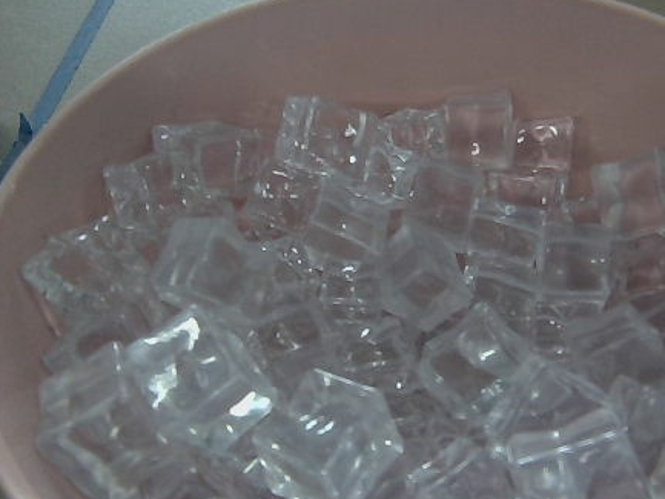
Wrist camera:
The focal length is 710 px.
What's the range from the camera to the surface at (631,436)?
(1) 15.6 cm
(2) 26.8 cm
1
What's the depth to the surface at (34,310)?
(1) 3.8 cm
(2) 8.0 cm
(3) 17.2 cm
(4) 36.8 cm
3
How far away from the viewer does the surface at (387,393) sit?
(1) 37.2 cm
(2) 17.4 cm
2
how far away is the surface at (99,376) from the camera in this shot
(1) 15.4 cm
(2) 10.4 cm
1
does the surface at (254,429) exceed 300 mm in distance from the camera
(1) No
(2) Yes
1
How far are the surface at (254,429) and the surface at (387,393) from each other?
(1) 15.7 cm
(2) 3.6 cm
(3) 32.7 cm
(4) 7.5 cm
2
